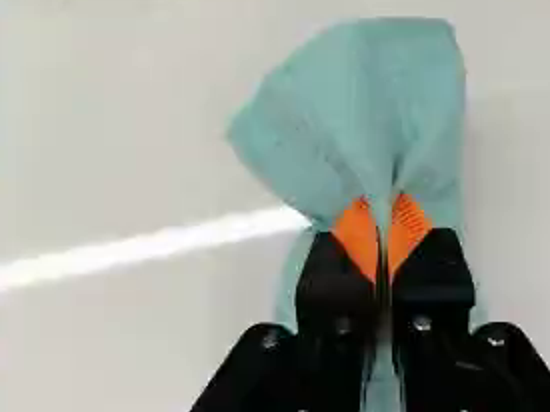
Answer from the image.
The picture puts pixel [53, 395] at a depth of 342 mm.
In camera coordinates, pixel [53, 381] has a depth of 344 mm.
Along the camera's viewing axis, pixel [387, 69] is 204 mm out.
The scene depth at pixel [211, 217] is 343 mm.
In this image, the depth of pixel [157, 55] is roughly 375 mm.
